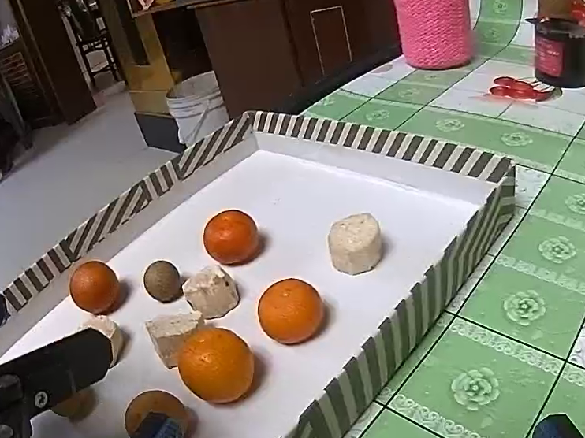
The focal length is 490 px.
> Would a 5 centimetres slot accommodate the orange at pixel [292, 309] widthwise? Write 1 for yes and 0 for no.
1
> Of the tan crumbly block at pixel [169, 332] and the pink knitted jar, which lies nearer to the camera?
the tan crumbly block
